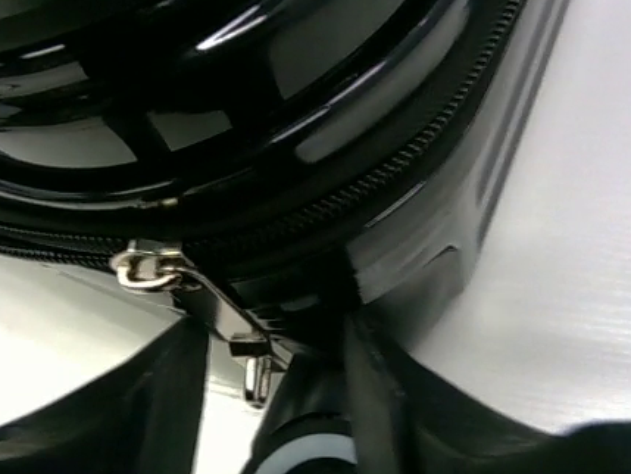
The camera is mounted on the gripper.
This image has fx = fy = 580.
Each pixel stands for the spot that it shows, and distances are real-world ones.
1. Distance, the point at column 331, row 92 to the point at column 299, row 323? No need to be exact.
About 6cm
2. Checking: how far is the point at column 331, row 92 from my camera right now? No need to be exact.
About 11cm
3. Depth estimate for the point at column 6, row 312, please. No need to be exact.
About 28cm
4. Please tell me the depth of the point at column 237, row 442 as seen from the camera. No need to be exact.
About 21cm
